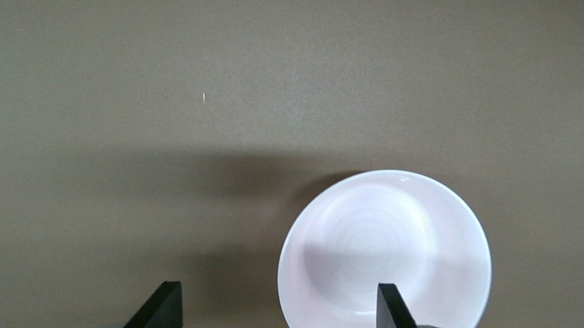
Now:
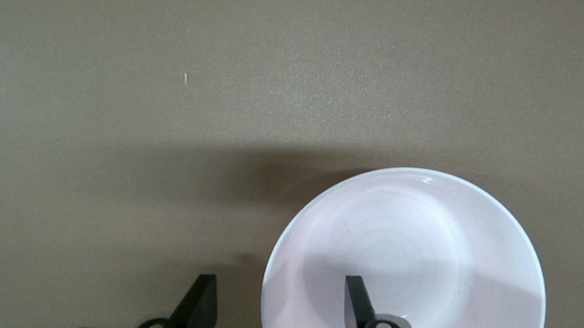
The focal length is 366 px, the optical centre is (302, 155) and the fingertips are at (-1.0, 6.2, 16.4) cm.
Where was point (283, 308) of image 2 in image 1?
[290, 285]
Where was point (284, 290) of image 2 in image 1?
[290, 270]
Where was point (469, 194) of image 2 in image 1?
[436, 190]
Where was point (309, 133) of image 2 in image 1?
[307, 142]
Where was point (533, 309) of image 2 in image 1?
[482, 280]
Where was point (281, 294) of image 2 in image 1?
[288, 273]
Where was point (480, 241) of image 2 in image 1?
[444, 226]
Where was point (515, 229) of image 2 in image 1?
[471, 219]
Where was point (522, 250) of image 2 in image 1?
[476, 235]
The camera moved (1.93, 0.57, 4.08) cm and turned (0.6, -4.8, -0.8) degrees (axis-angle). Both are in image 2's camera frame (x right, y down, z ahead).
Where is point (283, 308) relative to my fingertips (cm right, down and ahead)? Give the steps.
Same point in image 1: (290, 285)
Lens distortion: small
Without the rotation = (290, 285) rotated by (-0.6, 4.8, 0.8) degrees = (319, 289)
Parallax in x = 319 - 283 = 36 px
Pixels from centre = 319 - 302 = 17 px
Depth = (focal length * move right - pixels from centre * move ahead) / parallax = (366 * 1.93 - 17 * 4.08) / 36 = (706.38 - 69.36) / 36 = 637.02 / 36 = 17.7 cm
Right of the camera = (x - centre x) * depth / focal length = (283 - 302) * 17.7 / 366 = -0.9 cm
Down from the camera = (y - centre y) * depth / focal length = (308 - 155) * 17.7 / 366 = 7.4 cm
Offset = (right, down, depth) - fingertips = (-0.9, 7.4, 17.7) - (-1.0, 6.2, 16.4) = (0.1, 1.2, 1.3) cm
Would the fingertips close on that exact spot? maybe
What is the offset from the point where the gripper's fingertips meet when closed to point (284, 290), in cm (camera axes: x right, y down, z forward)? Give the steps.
Same point in image 1: (290, 270)
Lens distortion: small
Without the rotation = (290, 270) rotated by (-0.6, 4.8, 0.8) degrees = (319, 274)
Parallax in x = 319 - 284 = 35 px
Pixels from centre = 319 - 302 = 17 px
Depth = (focal length * move right - pixels from centre * move ahead) / parallax = (366 * 1.93 - 17 * 4.08) / 35 = (706.38 - 69.36) / 35 = 637.02 / 35 = 18.2 cm
Right of the camera = (x - centre x) * depth / focal length = (284 - 302) * 18.2 / 366 = -0.9 cm
Down from the camera = (y - centre y) * depth / focal length = (290 - 155) * 18.2 / 366 = 6.7 cm
Offset = (right, down, depth) - fingertips = (-0.9, 6.7, 18.2) - (-1.0, 6.2, 16.4) = (0.1, 0.5, 1.8) cm
Would the fingertips close on that exact spot? no
